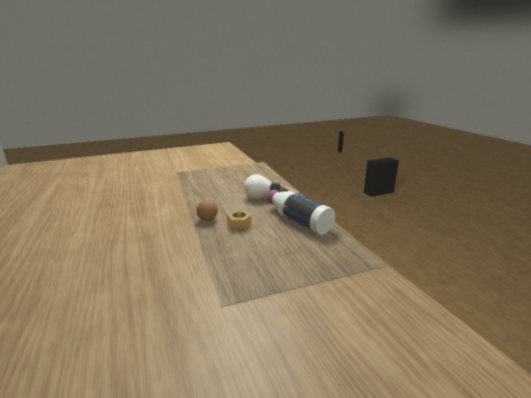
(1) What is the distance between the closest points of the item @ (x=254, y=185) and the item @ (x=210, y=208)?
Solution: 9.2 cm
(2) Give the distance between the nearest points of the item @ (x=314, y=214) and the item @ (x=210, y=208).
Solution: 10.2 cm
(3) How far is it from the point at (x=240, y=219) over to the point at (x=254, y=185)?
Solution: 12.2 cm
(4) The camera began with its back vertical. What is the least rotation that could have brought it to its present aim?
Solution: 24°
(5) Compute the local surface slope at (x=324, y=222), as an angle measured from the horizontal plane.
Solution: 90°
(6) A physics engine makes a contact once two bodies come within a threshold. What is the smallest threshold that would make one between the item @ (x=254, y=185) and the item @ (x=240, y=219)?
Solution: 8.0 cm
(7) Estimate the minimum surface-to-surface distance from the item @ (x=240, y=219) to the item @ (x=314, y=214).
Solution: 5.6 cm
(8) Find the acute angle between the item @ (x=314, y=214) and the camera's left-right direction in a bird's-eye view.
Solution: 51°
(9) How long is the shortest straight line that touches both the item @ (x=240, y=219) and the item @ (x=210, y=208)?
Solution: 2.4 cm
